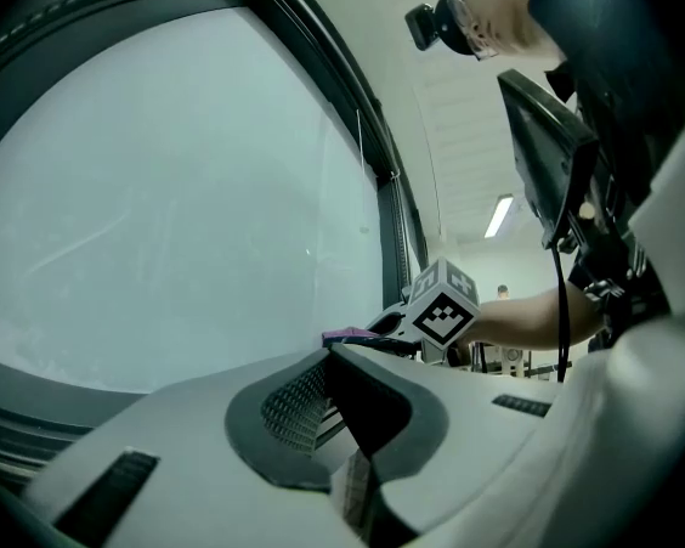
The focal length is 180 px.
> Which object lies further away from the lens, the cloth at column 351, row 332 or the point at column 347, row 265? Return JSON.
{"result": "point at column 347, row 265"}
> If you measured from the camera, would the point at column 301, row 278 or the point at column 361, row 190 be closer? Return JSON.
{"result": "point at column 301, row 278"}
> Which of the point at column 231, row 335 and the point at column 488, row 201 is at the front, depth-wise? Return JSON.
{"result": "point at column 231, row 335"}
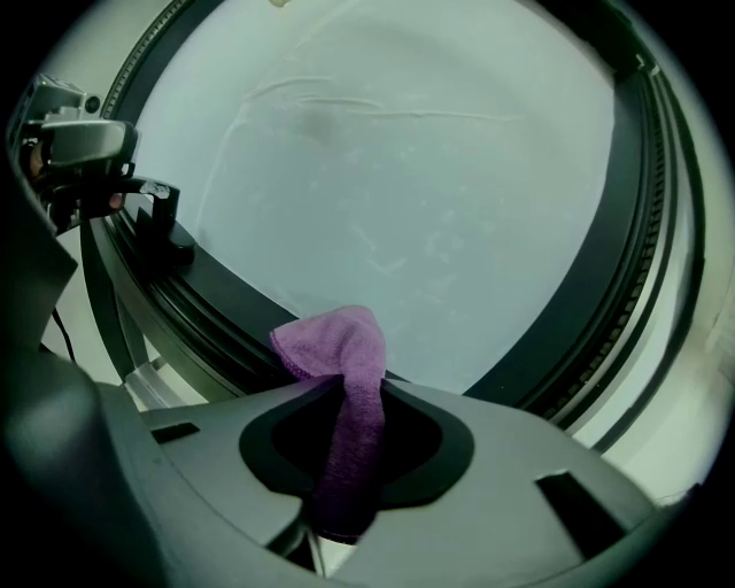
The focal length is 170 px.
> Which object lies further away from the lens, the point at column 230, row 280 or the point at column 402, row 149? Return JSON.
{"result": "point at column 230, row 280"}
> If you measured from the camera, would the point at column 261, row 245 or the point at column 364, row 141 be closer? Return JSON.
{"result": "point at column 364, row 141"}
